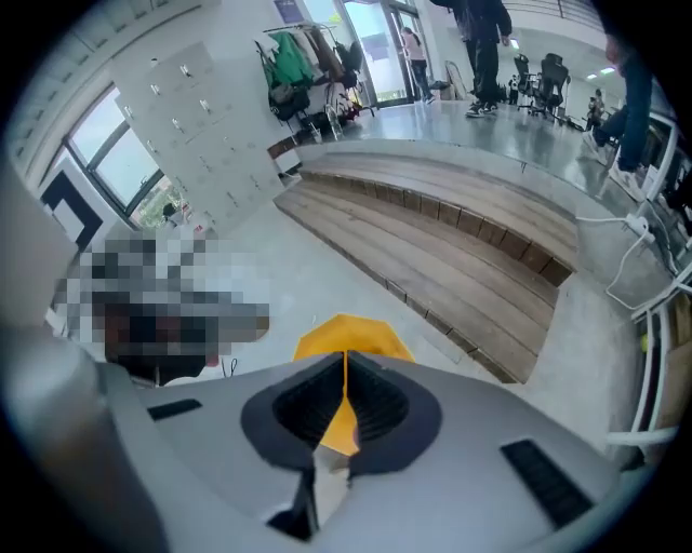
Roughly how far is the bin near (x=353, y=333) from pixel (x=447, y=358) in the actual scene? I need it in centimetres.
34.1 centimetres
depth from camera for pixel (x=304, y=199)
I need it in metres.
1.082 metres
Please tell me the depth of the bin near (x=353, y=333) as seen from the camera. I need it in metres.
0.321 metres
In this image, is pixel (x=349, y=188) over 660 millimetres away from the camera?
yes
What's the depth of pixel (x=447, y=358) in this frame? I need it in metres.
0.421 metres
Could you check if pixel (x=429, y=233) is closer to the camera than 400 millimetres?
no
